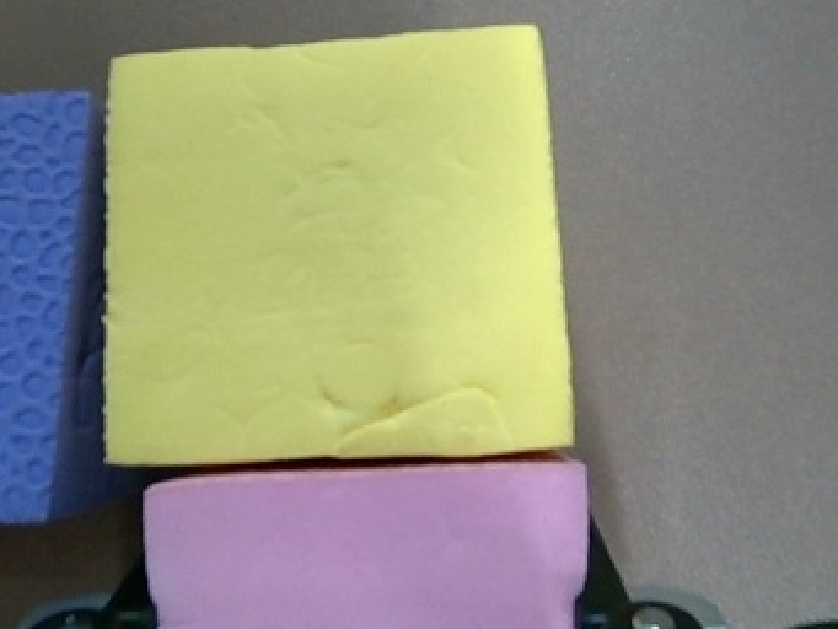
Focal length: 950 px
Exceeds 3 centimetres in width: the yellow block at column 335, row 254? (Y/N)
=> Y
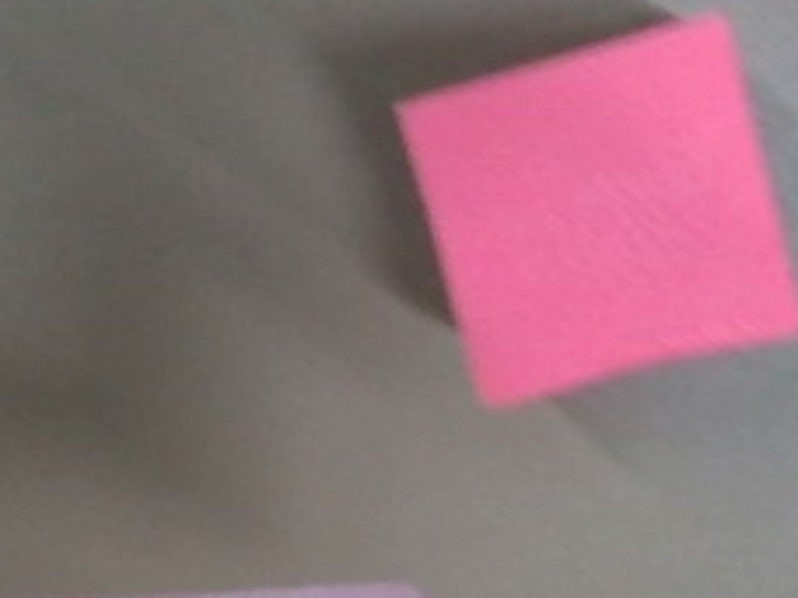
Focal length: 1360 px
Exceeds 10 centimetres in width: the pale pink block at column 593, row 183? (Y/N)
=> N
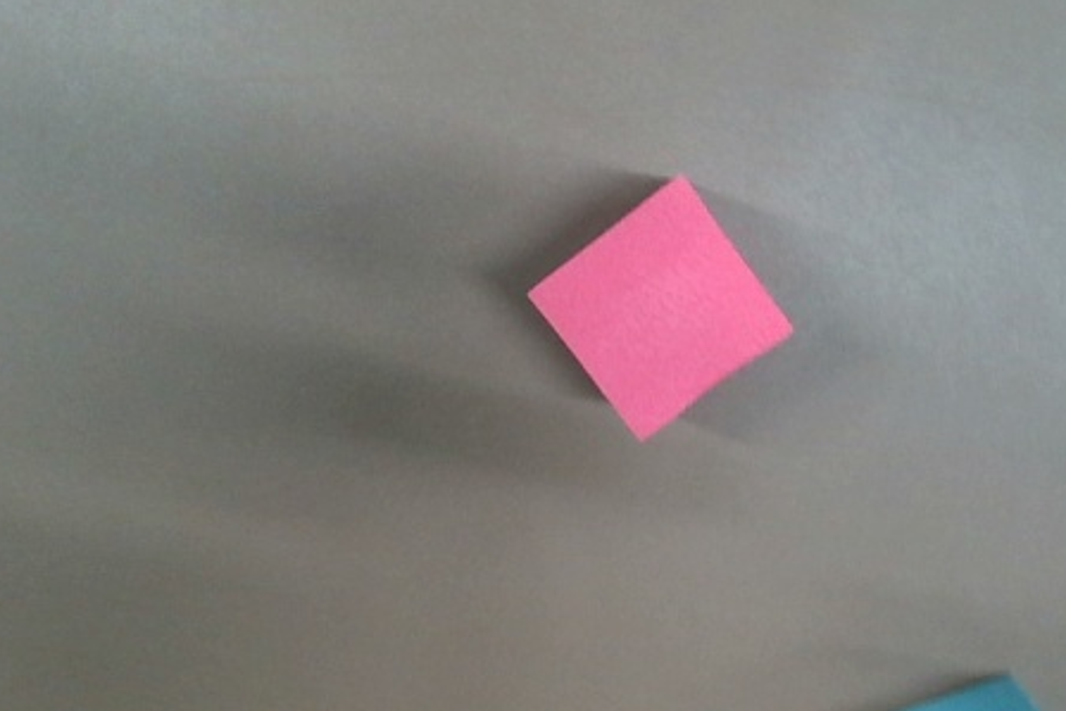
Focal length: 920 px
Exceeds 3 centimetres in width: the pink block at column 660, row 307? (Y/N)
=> Y
